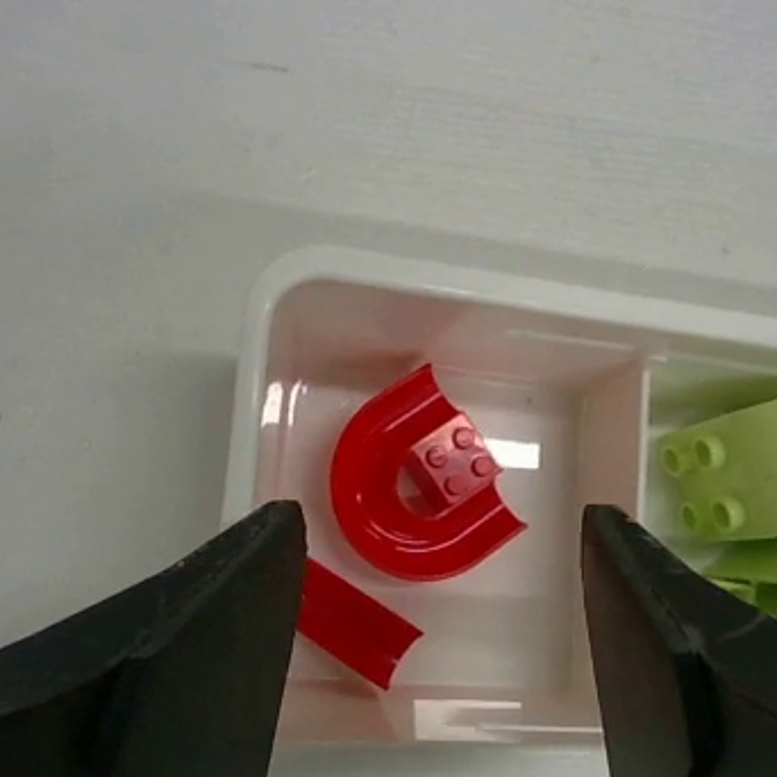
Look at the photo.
Checking the white tray against the red strip, the farther from the camera turns out to be the red strip.
In reality, the red curved lego is 4.0cm wide.
Seen from the camera, the small red brick lies at a depth of 21.3cm.
In this image, the depth of the red curved lego is roughly 20.9cm.
